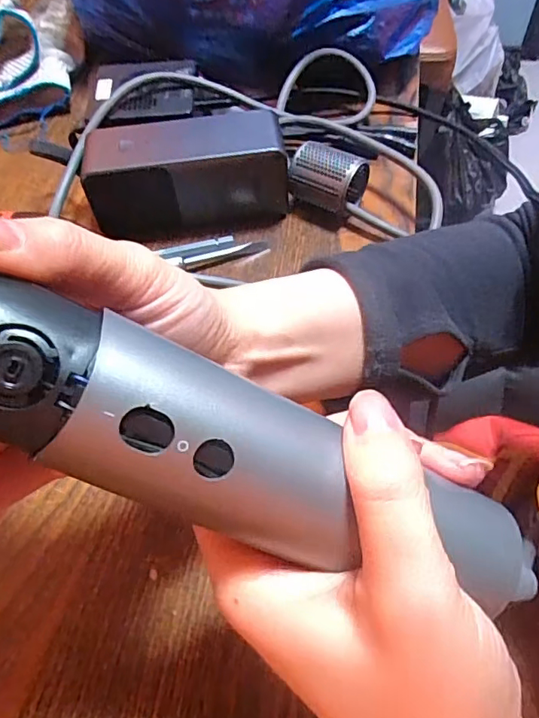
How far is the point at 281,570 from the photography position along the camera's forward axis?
131 mm

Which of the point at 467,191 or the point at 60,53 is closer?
the point at 60,53

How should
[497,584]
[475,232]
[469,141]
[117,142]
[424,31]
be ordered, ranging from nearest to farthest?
[497,584], [475,232], [117,142], [424,31], [469,141]

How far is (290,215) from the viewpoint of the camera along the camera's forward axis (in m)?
0.363

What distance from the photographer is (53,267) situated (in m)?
0.119

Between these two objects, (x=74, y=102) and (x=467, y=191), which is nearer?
(x=74, y=102)

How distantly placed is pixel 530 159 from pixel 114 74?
1.501 metres

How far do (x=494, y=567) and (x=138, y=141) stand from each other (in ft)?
1.006

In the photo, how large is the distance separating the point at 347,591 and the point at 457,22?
5.141 feet

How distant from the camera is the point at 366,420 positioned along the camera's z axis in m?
0.129

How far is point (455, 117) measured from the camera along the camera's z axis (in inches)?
46.17

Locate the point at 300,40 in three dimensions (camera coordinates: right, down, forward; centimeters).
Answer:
(2.3, -23.7, 38.8)

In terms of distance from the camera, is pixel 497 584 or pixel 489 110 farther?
pixel 489 110

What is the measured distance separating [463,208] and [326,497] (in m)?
1.275

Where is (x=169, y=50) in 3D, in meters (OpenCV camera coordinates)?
(-0.083, -0.255, 0.431)

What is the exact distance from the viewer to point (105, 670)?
0.710ft

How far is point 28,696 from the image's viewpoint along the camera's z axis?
0.212 m

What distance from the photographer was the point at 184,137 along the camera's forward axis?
331 mm

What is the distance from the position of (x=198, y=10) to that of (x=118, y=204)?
169 mm

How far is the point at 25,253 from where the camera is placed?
11.3 centimetres

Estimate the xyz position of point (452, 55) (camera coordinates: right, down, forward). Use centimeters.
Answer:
(36.5, -60.5, 103.8)

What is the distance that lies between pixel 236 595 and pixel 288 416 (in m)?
0.047

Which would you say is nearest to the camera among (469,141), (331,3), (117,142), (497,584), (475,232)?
(497,584)
